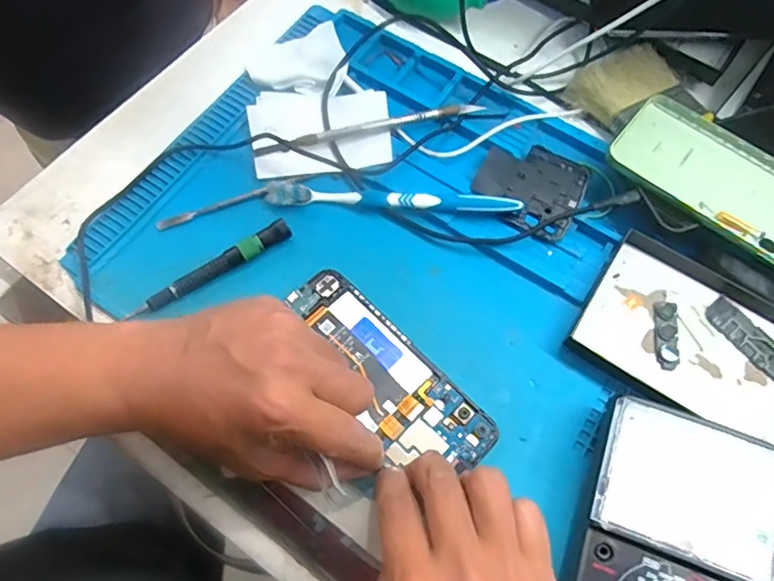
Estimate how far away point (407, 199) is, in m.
0.389
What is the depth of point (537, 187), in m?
0.403
